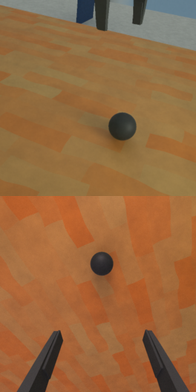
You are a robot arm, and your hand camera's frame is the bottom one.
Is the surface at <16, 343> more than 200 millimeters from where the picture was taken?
yes
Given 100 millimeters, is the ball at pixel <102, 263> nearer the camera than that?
no
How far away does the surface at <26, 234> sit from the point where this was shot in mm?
I'd say 281 millimeters.
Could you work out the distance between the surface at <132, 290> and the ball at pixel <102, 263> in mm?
Approximately 141 millimeters.
